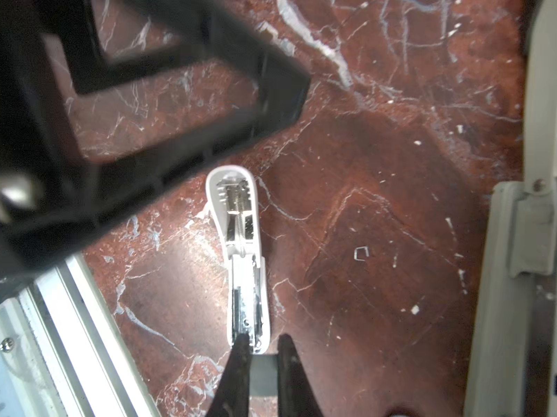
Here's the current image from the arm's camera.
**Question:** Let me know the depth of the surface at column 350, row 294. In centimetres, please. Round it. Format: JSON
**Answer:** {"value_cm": 15}

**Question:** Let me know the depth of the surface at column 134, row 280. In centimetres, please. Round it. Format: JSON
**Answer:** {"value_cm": 17}

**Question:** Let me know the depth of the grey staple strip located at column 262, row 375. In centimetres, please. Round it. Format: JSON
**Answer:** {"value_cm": 9}

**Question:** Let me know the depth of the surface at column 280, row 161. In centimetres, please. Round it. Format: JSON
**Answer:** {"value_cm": 16}

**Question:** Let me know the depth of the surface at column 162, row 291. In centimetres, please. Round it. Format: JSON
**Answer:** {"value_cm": 16}

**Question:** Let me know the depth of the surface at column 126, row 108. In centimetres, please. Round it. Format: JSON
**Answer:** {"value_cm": 18}

